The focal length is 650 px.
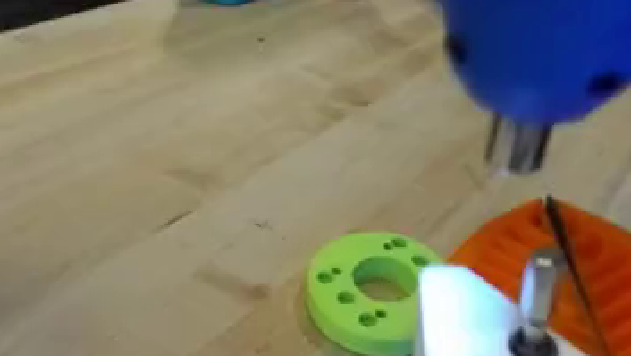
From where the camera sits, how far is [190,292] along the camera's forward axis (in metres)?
0.389

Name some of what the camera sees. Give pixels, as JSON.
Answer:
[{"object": "screw", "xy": [535, 297]}]

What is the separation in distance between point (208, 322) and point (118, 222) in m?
0.107

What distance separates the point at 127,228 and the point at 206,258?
2.28 inches

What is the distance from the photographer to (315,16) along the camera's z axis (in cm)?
76.0

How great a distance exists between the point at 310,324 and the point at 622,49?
0.307m

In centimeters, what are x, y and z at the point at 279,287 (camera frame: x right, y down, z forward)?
(-2.1, 6.6, 39.6)

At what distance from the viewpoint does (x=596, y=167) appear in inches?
21.24

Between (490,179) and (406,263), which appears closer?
(406,263)

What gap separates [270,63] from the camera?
0.646 metres

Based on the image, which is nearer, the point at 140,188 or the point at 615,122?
the point at 140,188

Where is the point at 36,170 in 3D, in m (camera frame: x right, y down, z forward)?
(-0.190, -0.005, 0.475)

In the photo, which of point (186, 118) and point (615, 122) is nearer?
point (186, 118)

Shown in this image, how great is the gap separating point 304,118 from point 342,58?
0.137 metres

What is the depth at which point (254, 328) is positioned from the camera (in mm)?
370

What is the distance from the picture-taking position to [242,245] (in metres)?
0.424

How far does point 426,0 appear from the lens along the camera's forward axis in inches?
32.97

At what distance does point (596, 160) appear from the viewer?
548 mm
